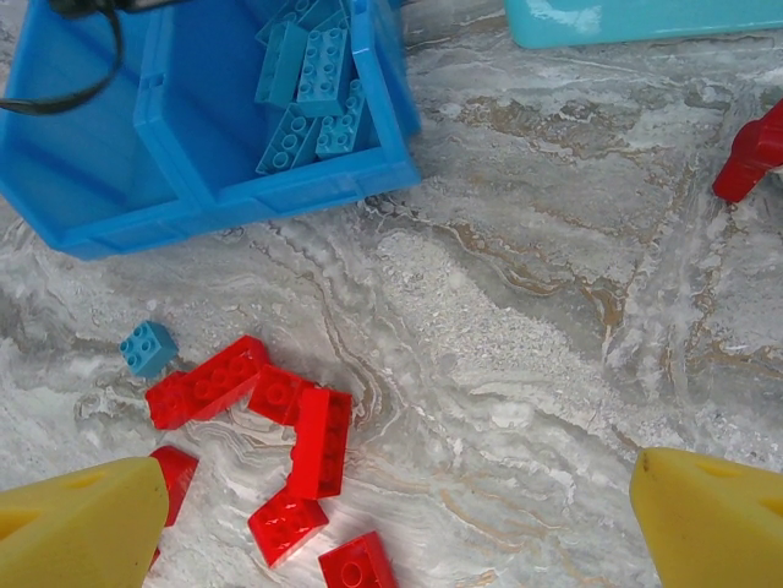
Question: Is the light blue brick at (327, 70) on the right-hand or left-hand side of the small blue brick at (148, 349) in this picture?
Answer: right

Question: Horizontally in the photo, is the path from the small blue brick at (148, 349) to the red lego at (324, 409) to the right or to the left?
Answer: right

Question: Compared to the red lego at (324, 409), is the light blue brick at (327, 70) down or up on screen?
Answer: up

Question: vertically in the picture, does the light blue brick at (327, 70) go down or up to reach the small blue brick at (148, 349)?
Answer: down

